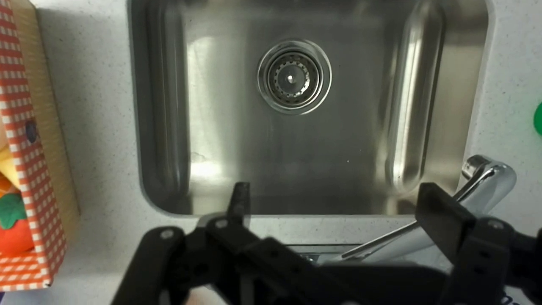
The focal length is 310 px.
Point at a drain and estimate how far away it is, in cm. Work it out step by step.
Location: (294, 71)
Edges: (294, 40), (294, 114)
Size in the image = 114 - 40 = 74 px
Actual size ≈ 11.4 cm
Depth = focal length × actual size / size in the image = 310 × 11.4 / 74 = 47.8 cm
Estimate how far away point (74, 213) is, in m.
0.335
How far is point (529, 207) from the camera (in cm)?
39.5
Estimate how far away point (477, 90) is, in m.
0.357
